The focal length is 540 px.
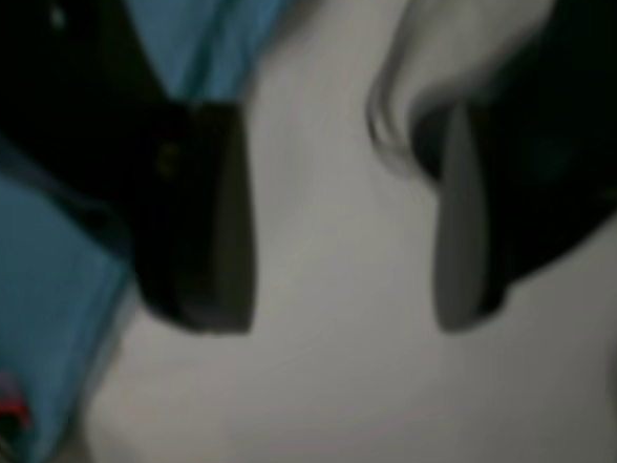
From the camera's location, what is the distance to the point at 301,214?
355 millimetres

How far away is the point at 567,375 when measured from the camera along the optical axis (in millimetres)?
335

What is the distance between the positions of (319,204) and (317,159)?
3.1 centimetres

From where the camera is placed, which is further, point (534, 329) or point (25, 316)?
point (25, 316)

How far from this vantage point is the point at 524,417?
0.36 metres

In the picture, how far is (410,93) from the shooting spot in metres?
0.30

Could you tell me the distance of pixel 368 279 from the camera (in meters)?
0.36

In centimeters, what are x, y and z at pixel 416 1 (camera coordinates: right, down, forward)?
(5.4, -11.6, 27.5)

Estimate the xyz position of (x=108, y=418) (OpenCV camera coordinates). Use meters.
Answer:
(-0.184, 0.173, 0.513)

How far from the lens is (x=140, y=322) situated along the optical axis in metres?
0.45

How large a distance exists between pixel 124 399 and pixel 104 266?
13.8 centimetres

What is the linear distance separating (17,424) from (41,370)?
95mm

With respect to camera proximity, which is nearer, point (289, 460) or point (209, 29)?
point (209, 29)

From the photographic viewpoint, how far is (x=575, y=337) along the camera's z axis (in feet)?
1.06

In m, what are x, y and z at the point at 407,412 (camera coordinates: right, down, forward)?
(0.073, 0.135, 0.394)

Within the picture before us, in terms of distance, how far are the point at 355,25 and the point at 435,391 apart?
250 mm

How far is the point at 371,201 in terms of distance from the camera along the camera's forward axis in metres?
0.33

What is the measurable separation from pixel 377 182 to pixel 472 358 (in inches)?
5.46

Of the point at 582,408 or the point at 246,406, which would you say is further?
the point at 246,406

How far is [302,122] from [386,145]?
5.4cm

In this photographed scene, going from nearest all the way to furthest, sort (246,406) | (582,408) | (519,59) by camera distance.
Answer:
(519,59)
(582,408)
(246,406)

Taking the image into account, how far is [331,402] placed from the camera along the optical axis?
1.369 ft

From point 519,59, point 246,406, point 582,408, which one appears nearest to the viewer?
point 519,59
